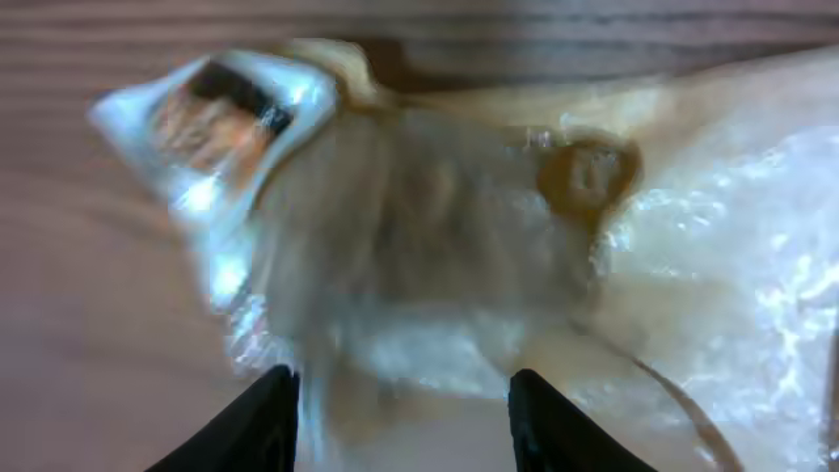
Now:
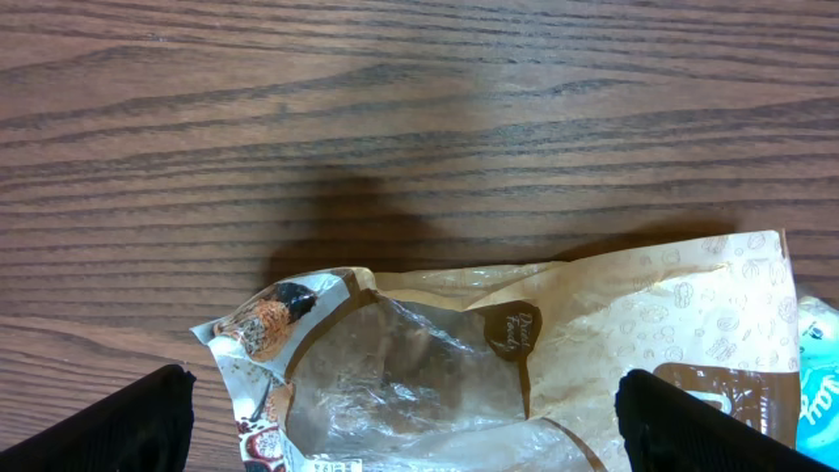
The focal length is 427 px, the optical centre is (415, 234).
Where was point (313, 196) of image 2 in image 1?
[448, 38]
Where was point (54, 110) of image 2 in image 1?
out of view
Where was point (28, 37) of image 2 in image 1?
out of view
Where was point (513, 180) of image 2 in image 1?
[747, 32]
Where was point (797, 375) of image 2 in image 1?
out of view
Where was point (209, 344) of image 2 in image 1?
moved
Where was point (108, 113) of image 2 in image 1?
out of view
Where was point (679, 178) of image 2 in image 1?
out of view
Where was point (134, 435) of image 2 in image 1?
on the gripper
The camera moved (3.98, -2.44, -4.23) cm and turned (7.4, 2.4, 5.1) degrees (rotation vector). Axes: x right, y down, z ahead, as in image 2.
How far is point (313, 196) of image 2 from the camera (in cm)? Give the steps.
In image 1: (448, 38)
Lens distortion: small
With the camera's turn undone = (448, 38) rotated by (-7.4, -2.4, -5.1) degrees = (415, 100)
Disparity in x = 415 - 313 = 102 px
Pixels from centre = 415 - 415 = 0 px
Depth = (focal length × move right - pixels from centre × move ahead) / disparity = (427 × 3.98 - 0 × (-4.23)) / 102 = (1699.46 - 0) / 102 = 1699.46 / 102 = 16.7 cm
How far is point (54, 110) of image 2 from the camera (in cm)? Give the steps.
In image 1: out of view, so can't triangulate
Depth ≈ 16.5 cm
